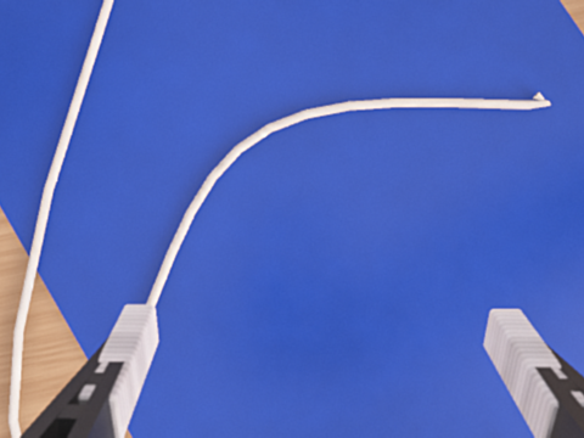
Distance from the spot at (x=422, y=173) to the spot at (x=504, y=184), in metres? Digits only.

0.037

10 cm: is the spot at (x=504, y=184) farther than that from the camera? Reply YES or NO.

YES.

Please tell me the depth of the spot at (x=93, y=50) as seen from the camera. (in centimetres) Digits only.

24.5

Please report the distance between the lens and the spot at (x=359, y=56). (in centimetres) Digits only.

24.8

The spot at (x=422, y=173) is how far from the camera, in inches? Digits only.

9.6

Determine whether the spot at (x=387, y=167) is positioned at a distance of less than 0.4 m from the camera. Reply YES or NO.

YES.

